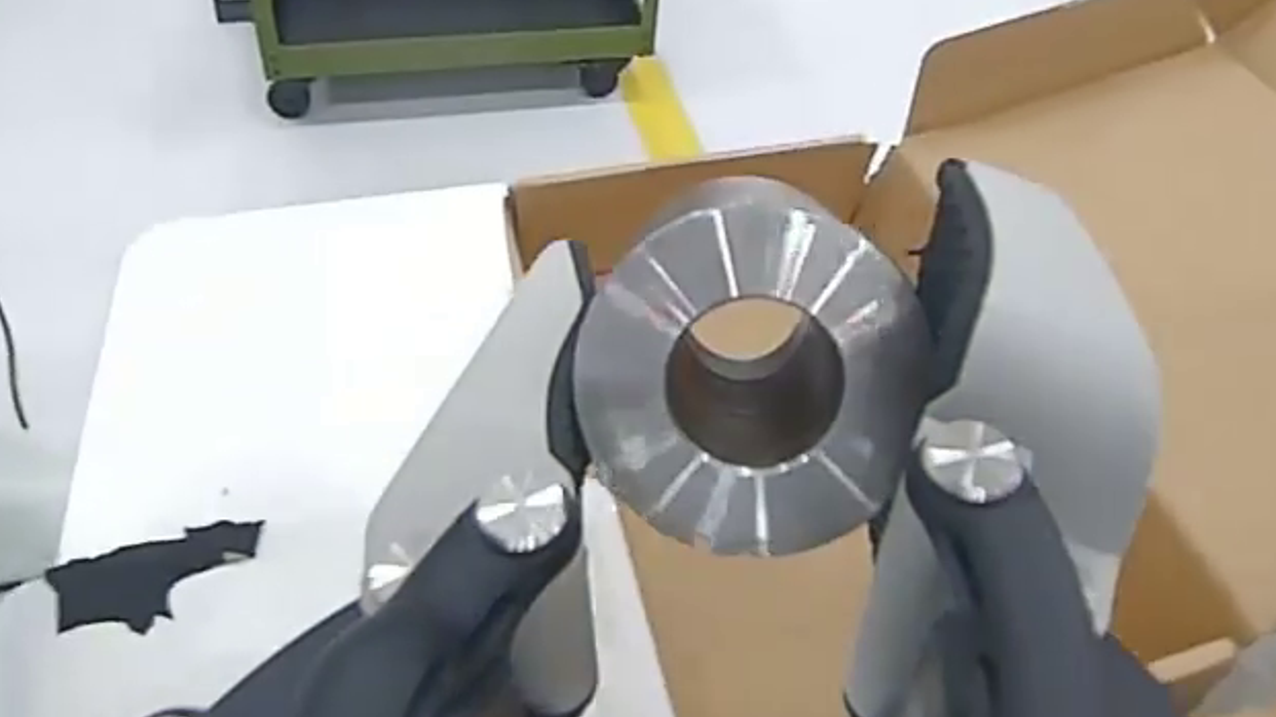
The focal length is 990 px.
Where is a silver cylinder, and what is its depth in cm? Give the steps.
Pixel: (794, 467)
Edges: (646, 521), (860, 237)
Span in the image = √((860 − 646)² + (521 − 237)²) = 356 px
Real span ≈ 3.9 cm
Depth = focal length × real span / span in the image = 990 × 3.9 / 356 = 10.8 cm
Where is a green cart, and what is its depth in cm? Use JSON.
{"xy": [327, 15], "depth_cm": 157.4}
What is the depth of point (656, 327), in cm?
10.9
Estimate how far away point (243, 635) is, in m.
0.340
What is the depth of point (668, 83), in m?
1.727
